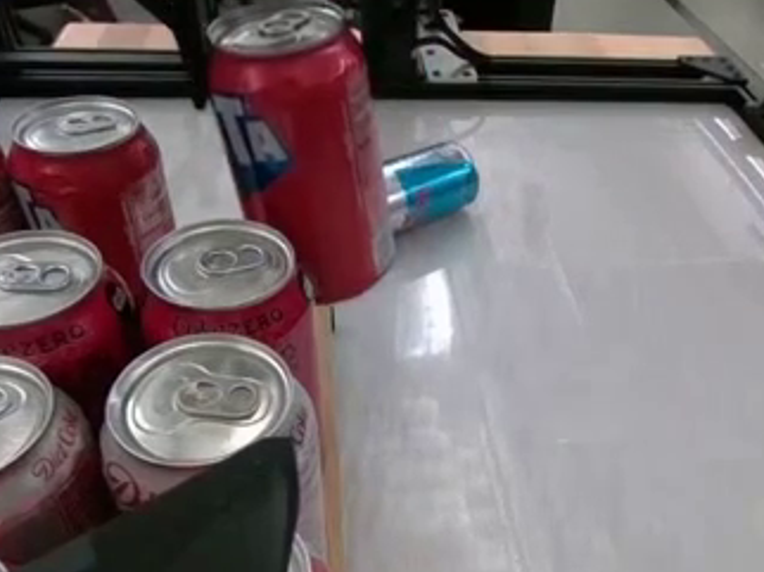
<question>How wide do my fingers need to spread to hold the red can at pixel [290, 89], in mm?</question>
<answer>I'd say 55 millimeters.</answer>
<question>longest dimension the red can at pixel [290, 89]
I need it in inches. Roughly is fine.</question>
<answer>I'd guess 5 inches.</answer>
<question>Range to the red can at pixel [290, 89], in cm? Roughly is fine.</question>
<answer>Approximately 27 centimeters.</answer>
